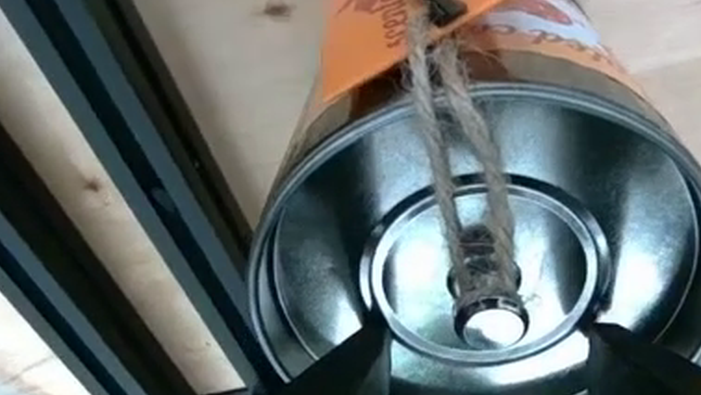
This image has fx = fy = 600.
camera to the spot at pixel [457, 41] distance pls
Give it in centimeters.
8.7 cm
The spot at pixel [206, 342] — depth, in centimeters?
22.9 cm
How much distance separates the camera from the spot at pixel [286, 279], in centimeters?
10.2 cm
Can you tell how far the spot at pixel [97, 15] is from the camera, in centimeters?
15.7 cm
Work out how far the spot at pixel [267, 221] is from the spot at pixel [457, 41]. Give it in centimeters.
3.8 cm
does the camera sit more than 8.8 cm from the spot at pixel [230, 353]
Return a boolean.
True
